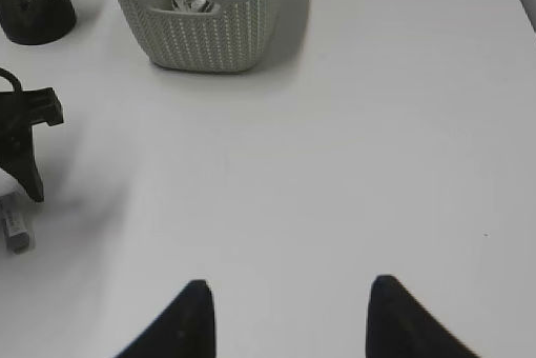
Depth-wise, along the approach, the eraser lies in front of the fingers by 0.266 m.
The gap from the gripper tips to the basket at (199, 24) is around 0.409 m.
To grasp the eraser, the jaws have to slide left.
